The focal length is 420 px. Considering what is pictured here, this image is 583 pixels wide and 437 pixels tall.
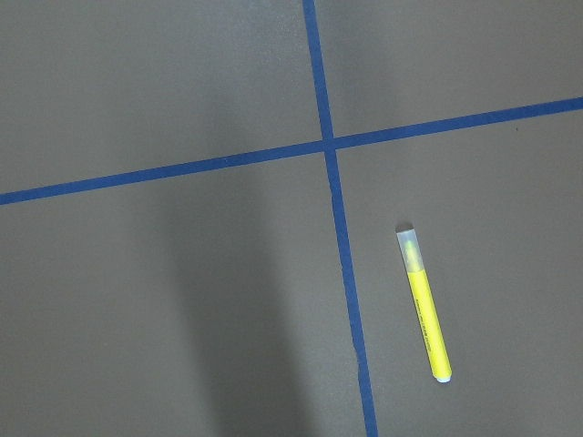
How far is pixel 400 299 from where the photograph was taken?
1.221 feet

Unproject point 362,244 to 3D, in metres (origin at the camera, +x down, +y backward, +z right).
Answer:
(0.024, -0.373, 0.062)

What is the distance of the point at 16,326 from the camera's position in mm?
400

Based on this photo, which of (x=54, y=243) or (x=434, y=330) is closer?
(x=434, y=330)

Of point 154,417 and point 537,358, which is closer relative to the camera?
point 537,358

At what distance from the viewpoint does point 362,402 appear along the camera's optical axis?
0.378m

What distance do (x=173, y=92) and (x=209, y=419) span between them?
0.303m

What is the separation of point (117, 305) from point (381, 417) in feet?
0.862

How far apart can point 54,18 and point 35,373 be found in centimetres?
33.5

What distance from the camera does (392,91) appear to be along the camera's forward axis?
366mm

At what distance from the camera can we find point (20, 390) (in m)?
0.402

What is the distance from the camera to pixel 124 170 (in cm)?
38.7

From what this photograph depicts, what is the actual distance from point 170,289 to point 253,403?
130 millimetres

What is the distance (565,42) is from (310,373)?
362 millimetres

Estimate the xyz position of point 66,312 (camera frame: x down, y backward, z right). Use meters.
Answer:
(0.091, -0.396, -0.213)

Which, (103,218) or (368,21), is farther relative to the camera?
(103,218)

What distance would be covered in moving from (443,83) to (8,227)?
0.419m

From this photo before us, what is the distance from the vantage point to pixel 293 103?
0.373 m

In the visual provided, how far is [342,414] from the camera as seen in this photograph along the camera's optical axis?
38.0cm

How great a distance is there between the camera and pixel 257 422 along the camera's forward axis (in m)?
0.386

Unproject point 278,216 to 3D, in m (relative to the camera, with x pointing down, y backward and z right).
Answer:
(-0.001, -0.378, -0.012)
